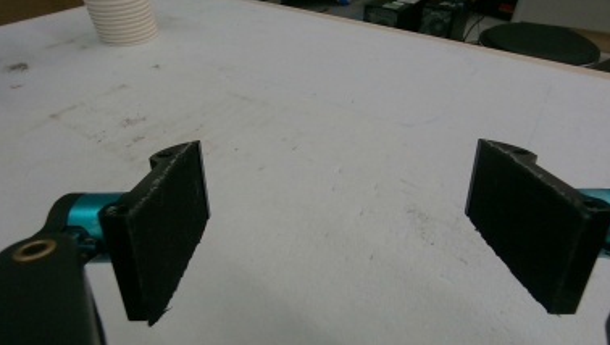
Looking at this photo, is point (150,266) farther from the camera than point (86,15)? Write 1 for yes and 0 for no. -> 0
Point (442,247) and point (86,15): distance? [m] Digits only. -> 0.608
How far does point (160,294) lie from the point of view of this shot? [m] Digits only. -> 0.080
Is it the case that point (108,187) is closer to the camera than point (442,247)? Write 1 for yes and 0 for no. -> 0
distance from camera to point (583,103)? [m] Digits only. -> 0.312
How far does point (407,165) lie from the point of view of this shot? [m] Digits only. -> 0.250
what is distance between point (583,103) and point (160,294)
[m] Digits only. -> 0.378
